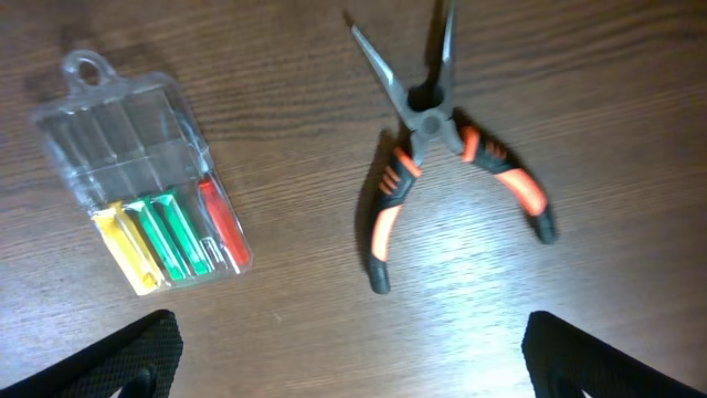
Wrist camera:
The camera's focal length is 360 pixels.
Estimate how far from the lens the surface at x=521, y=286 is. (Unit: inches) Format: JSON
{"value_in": 9.8}
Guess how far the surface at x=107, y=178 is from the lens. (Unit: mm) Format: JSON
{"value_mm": 190}
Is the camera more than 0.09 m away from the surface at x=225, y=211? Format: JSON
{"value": true}
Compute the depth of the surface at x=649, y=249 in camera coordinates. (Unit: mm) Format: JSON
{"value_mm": 240}
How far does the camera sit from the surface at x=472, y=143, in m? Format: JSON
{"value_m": 0.185}
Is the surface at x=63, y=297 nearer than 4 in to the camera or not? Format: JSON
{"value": false}
